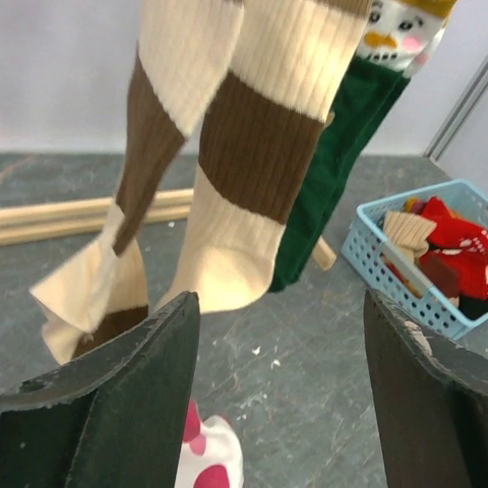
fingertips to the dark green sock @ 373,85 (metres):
0.160
